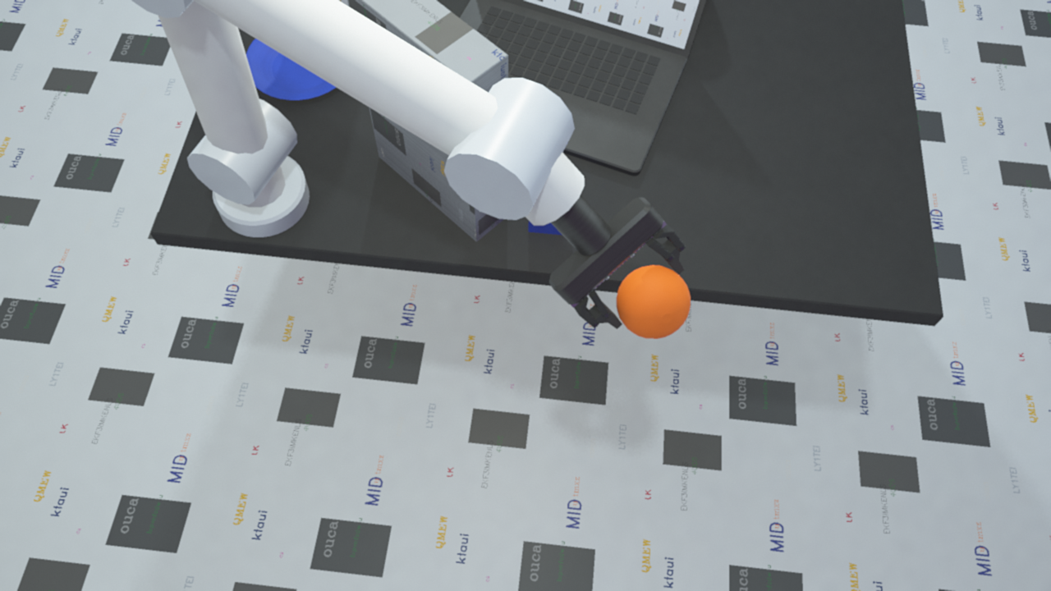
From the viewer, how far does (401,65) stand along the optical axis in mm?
781

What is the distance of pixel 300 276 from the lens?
195.1 cm

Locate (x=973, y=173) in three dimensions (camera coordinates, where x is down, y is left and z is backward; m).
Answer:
(-0.290, -1.064, -2.120)

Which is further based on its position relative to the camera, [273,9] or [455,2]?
[455,2]

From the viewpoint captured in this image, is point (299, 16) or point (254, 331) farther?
point (254, 331)

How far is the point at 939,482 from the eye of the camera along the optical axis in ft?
5.760

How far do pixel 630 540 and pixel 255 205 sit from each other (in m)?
0.976

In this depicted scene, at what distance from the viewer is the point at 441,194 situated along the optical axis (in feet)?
3.671

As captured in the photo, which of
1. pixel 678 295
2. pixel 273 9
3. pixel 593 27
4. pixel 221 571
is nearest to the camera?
pixel 273 9

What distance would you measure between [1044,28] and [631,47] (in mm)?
1657

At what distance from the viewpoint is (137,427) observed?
177.8 centimetres

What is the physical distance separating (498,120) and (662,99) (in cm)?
51.3

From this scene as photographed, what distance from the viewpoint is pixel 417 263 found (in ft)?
3.695

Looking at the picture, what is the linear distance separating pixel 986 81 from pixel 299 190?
188.8 cm

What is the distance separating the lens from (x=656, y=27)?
127.2 cm

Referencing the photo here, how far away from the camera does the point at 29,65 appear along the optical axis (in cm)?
222.6

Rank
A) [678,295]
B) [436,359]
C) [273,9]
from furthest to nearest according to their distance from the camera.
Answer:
[436,359] → [678,295] → [273,9]

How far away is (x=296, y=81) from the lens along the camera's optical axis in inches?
49.27

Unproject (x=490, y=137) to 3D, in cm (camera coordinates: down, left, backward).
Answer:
(-13.8, 3.0, -77.7)

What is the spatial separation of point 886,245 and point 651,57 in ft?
1.364

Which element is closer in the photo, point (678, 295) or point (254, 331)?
point (678, 295)

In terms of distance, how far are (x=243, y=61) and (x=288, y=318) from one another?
1043 millimetres

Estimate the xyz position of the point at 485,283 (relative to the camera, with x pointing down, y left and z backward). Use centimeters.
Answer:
(-2.6, 8.7, -195.1)
